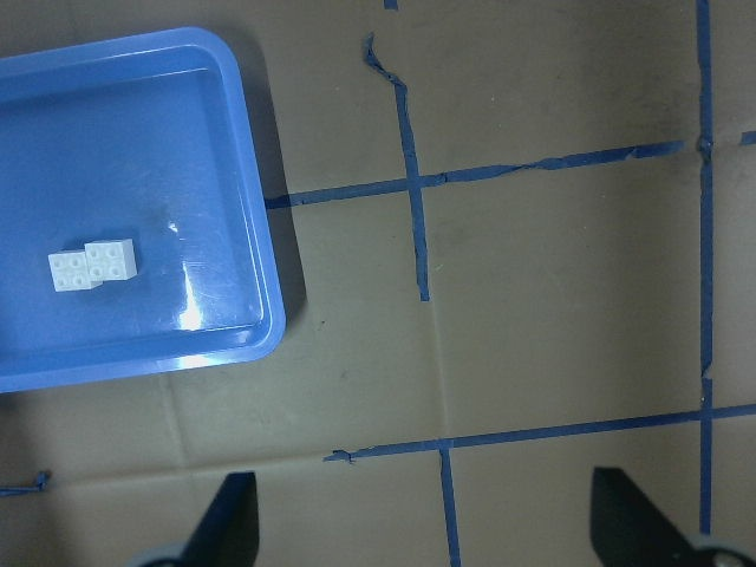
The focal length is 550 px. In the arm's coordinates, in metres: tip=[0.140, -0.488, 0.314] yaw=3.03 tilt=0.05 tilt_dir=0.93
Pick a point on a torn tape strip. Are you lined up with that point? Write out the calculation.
Torn tape strip: at (399, 89)
Where the gripper would land: (405, 292)
Gap right in the picture ≈ -0.002 m
Gap up in the picture ≈ 0.167 m
Picture right, in the arm's axes = (cos(yaw), sin(yaw)) = (cos(3.03), sin(3.03)) = (-0.994, 0.111)
Picture up, in the arm's axes = (-sin(yaw), cos(yaw)) = (-0.111, -0.994)
Move = gap right · picture right + gap up · picture up = -0.002 · (-0.994, 0.111) + 0.167 · (-0.111, -0.994) = (-0.017, -0.166) m
Goal = tip + move = (0.140, -0.488) + (-0.017, -0.166) = (0.123, -0.654) m
Length of the move = √((-0.017)² + (-0.166)²) = 0.167 m
Lined up (within 0.02 m)? 0.167 ≥ 0.02, so no
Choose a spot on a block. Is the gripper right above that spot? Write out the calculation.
Block: at (111, 260)
Where the gripper would land: (405, 292)
Gap right in the picture ≈ -0.243 m
Gap up in the picture ≈ 0.035 m
Picture right, in the arm's axes = (cos(yaw), sin(yaw)) = (cos(3.03), sin(3.03)) = (-0.994, 0.111)
Picture up, in the arm's axes = (-sin(yaw), cos(yaw)) = (-0.111, -0.994)
Move = gap right · picture right + gap up · picture up = -0.243 · (-0.994, 0.111) + 0.035 · (-0.111, -0.994) = (0.238, -0.062) m
Goal = tip + move = (0.140, -0.488) + (0.238, -0.062) = (0.378, -0.550) m
Length of the move = √(0.238² + (-0.062)²) = 0.246 m
Lined up (within 0.02 m)? 0.246 ≥ 0.02, so no
